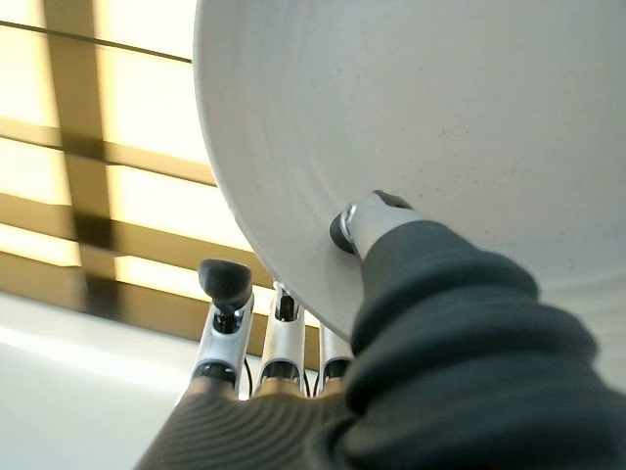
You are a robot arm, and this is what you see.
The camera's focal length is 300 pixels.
How far is the white plate at pixel (x=440, y=117) from where the picture was taken? -> About 6 in.
How far is the spot at pixel (x=344, y=163) located from the white plate at pixel (x=440, y=117)? -> About 2 in.
I want to know how far the spot at pixel (x=348, y=117) is from the spot at pixel (x=385, y=65). -> About 1 in.
How far does the camera sit from the spot at pixel (x=344, y=163)? -> About 6 in.
How far from the camera would you say the spot at pixel (x=470, y=155) is? -> About 6 in.
Estimate the camera's range to the spot at pixel (x=473, y=182). -> About 6 in.
